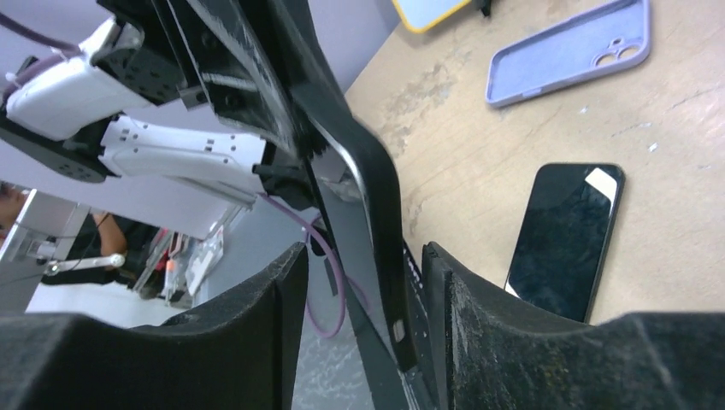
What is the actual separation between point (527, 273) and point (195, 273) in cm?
81.9

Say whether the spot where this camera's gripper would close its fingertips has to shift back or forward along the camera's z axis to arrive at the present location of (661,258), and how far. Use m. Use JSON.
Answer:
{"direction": "forward", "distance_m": 0.105}

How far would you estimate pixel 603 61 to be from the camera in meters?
0.33

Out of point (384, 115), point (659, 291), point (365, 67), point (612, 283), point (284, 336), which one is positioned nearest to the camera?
point (284, 336)

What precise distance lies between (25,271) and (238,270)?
713 millimetres

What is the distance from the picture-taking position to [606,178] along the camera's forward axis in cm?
29.2

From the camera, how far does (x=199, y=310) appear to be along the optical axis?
8.2 cm

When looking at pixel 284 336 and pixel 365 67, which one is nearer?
pixel 284 336

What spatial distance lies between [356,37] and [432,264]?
645mm

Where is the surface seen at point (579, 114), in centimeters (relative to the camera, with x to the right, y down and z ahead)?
(19.1, -8.9, 33.6)

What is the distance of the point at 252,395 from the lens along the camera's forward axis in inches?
3.04

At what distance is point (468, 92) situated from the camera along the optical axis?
0.45 metres

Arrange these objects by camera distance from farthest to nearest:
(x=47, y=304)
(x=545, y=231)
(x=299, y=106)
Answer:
(x=47, y=304) > (x=545, y=231) > (x=299, y=106)

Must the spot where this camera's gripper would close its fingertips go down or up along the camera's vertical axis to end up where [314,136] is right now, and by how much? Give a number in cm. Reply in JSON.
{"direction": "up", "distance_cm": 4.3}

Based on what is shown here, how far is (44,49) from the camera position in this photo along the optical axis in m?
0.55

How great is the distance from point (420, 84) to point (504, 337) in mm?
515

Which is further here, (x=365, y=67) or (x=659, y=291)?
(x=365, y=67)

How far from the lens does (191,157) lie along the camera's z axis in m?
0.45

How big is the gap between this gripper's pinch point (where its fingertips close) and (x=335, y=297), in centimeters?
36.4

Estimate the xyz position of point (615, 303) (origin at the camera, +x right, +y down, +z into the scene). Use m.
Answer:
(0.177, 0.067, 0.266)

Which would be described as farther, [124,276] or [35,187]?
[124,276]

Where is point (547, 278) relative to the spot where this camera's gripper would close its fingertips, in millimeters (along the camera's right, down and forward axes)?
(146, 39, 151)

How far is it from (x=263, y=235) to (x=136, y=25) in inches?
20.11

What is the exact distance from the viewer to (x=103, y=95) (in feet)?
1.09

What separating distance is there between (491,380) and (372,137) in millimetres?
72

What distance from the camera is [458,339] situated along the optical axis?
9.1cm

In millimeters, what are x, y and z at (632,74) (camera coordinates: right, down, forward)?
(224, -116, 313)
